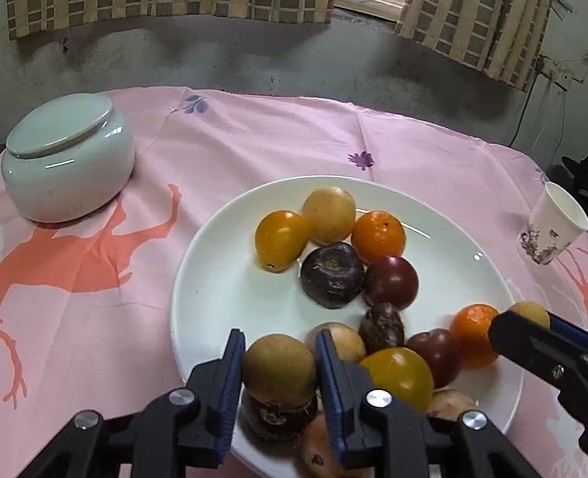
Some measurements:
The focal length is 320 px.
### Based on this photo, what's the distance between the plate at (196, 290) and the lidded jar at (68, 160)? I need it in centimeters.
Just about 15.2 centimeters.

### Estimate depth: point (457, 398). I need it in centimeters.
The depth is 14.9 centimeters.

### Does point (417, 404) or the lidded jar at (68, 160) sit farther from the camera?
The lidded jar at (68, 160), I'd say.

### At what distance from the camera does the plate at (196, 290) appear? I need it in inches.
Around 7.5 inches.

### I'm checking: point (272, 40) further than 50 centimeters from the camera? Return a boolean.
True

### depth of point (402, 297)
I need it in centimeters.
That's 20.6 centimeters.

